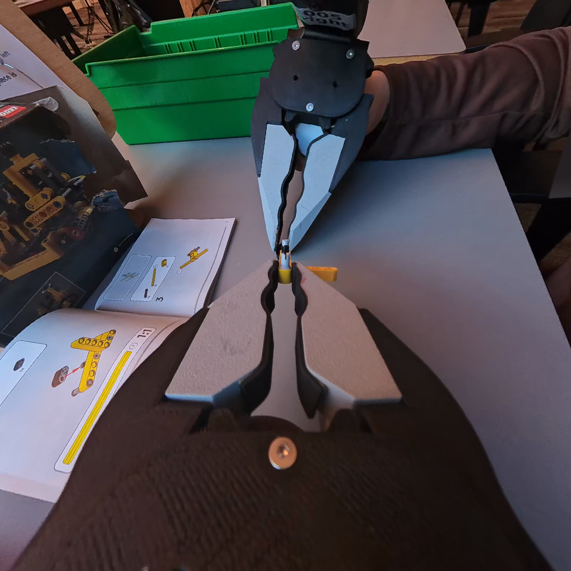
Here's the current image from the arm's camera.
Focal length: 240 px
the point at (437, 2) or the point at (506, 380) nearer camera: the point at (506, 380)
real distance the point at (177, 34) to the point at (432, 283): 57 cm
farther from viewpoint the point at (300, 339) vs the point at (177, 34): the point at (177, 34)
viewer distance to the point at (83, 141): 21 cm
the point at (432, 283) range from camera: 20 cm
measured depth of the point at (490, 159): 27 cm
